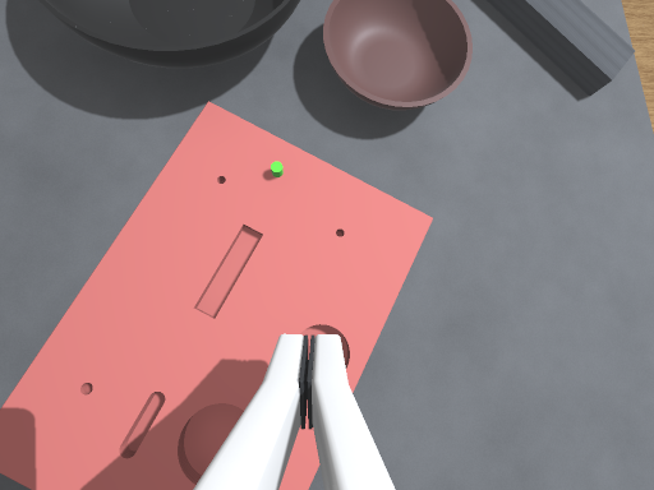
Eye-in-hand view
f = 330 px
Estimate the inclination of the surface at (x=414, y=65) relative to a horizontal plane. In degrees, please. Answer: 0 deg.
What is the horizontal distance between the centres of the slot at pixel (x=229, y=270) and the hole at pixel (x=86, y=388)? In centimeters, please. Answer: 8.2 cm.
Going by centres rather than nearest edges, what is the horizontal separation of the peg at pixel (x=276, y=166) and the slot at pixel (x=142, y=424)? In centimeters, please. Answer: 13.7 cm.
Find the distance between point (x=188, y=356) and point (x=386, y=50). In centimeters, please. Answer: 20.8 cm.
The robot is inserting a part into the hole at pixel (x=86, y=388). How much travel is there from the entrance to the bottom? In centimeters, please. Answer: 0.8 cm.
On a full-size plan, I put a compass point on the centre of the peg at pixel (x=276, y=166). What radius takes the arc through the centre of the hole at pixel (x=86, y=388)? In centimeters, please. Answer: 13.7 cm.
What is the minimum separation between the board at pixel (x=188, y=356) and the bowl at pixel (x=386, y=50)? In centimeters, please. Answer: 3.9 cm.
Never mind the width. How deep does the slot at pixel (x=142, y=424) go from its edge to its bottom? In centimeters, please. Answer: 0.7 cm.
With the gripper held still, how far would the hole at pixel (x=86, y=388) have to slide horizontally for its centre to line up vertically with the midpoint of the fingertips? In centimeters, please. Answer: 10.3 cm.
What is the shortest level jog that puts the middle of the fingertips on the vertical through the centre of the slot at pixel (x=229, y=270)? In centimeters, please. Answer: 5.4 cm.
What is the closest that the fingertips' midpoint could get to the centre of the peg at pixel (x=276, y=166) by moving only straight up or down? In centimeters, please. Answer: 9.1 cm.
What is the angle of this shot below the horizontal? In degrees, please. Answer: 79 deg.
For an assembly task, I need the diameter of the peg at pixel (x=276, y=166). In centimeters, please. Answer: 0.6 cm.
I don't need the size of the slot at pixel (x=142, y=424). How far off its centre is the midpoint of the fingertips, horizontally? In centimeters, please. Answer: 8.2 cm.
